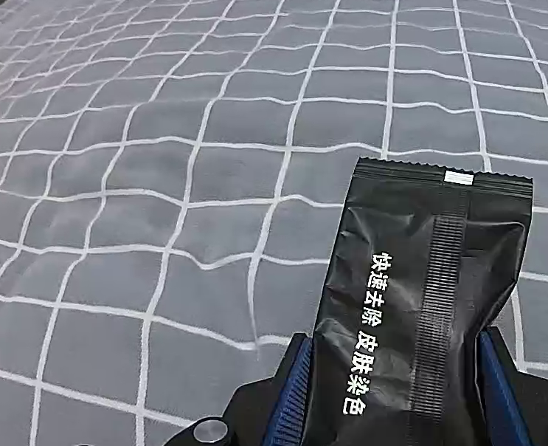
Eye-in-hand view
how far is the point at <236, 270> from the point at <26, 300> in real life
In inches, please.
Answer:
4.2
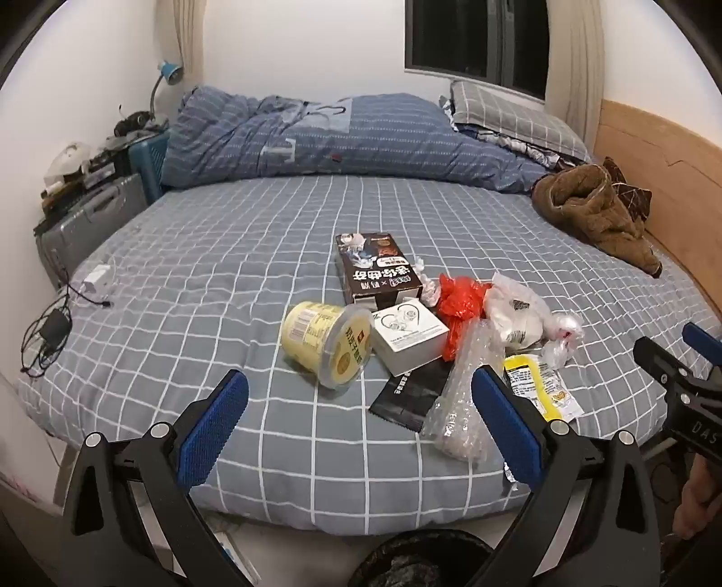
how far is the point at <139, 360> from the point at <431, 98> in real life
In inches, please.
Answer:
55.9
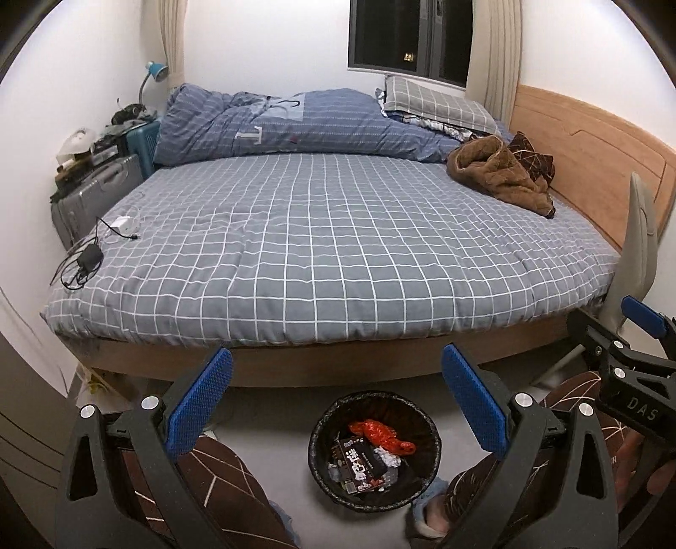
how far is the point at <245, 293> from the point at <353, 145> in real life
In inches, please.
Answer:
36.8
